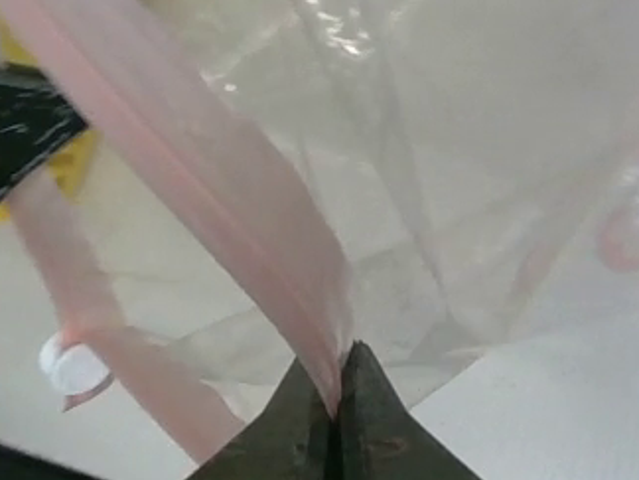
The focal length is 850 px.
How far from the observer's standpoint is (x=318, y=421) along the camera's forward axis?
10.6cm

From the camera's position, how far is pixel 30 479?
0.505 metres

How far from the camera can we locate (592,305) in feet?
1.289

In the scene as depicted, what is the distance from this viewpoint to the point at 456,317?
1.318 ft

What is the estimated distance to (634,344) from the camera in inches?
15.20

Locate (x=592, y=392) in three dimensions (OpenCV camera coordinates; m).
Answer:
(0.127, 0.071, 0.391)

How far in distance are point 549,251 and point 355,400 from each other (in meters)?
0.302

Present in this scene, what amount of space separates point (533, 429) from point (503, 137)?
0.458 ft

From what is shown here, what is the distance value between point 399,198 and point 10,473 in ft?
0.962

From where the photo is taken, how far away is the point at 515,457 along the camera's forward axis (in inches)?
15.86

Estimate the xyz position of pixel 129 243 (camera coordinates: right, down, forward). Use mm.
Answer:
(-100, 2, 450)

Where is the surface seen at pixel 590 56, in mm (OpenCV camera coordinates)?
(125, -84, 390)

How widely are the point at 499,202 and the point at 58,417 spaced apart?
11.21 inches

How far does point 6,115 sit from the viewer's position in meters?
0.229

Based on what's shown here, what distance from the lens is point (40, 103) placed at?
234mm

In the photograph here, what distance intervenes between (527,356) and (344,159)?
0.129m

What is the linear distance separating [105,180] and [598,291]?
0.849 feet

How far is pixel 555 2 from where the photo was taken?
1.294 feet
